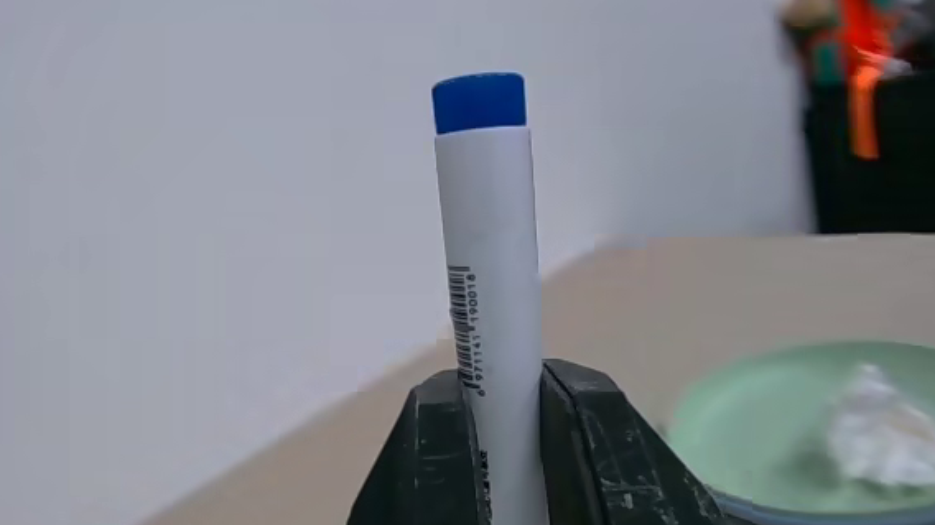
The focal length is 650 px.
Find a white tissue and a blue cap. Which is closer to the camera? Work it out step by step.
White tissue: at (884, 443), depth ≈ 36.4 cm
Blue cap: at (474, 99), depth ≈ 8.5 cm
Comparison: 8.5 < 36.4
Answer: blue cap
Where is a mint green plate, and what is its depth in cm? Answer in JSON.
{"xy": [744, 428], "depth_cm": 42.9}
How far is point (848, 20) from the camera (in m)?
1.08
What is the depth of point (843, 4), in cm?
107.5
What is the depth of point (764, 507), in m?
0.35
